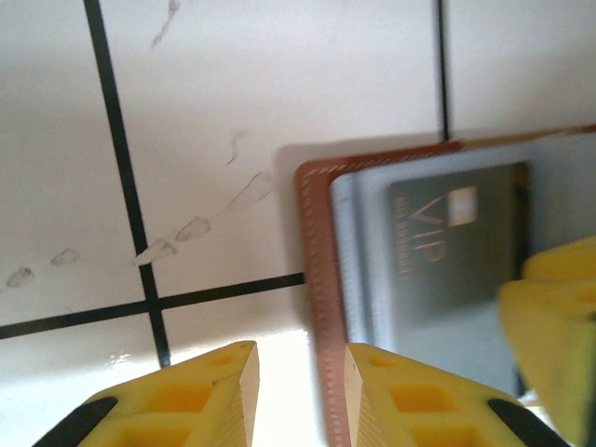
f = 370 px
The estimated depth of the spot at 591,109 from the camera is 12.9 cm.
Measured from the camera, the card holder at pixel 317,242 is 11.2 cm away.
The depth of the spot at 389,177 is 11.0 cm.
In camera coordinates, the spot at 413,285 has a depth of 11.6 cm.
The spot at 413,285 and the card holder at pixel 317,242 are 3.4 cm apart.
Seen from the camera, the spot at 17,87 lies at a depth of 9.5 cm.
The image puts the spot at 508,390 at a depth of 12.9 cm.
